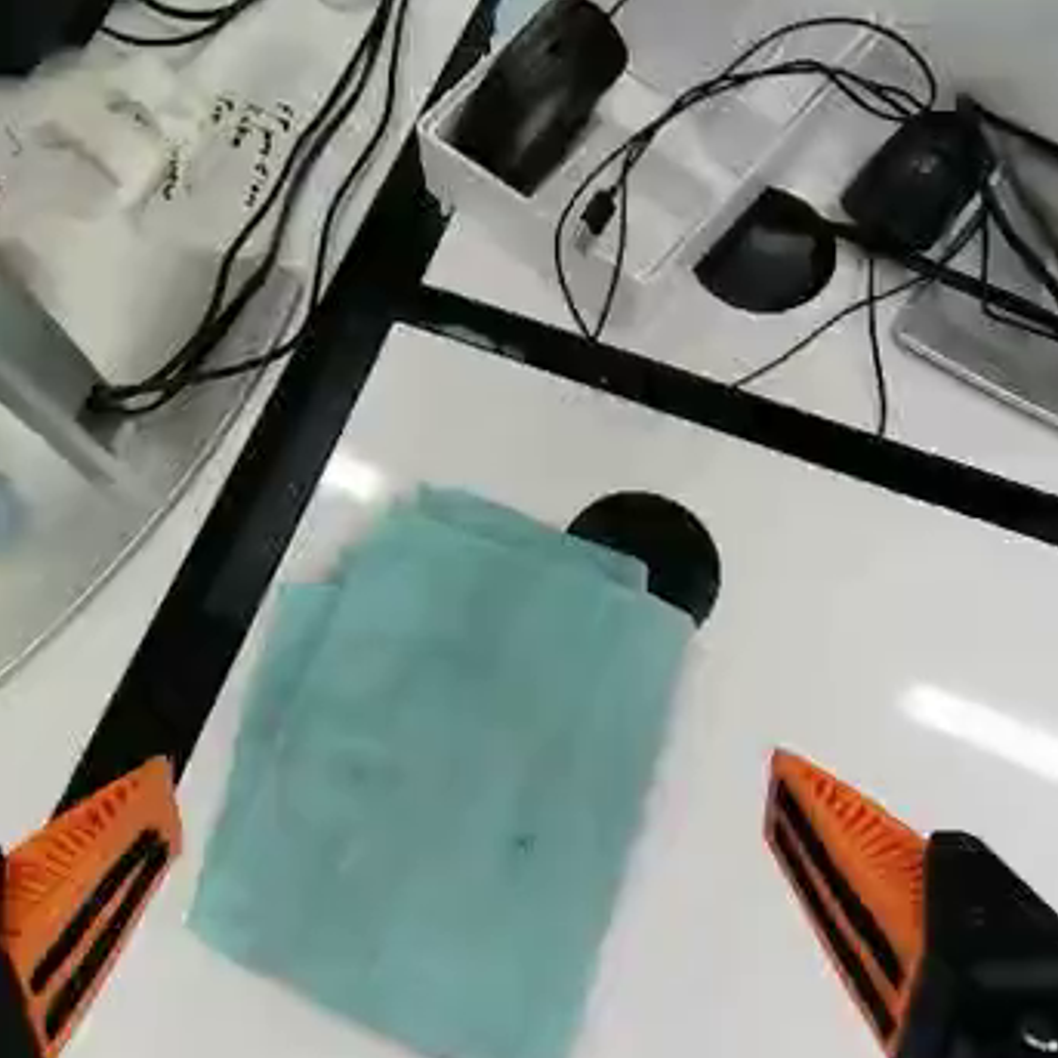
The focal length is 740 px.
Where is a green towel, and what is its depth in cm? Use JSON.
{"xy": [458, 698], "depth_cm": 36.6}
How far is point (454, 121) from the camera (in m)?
0.413
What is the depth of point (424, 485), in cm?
40.4
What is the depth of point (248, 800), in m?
0.359
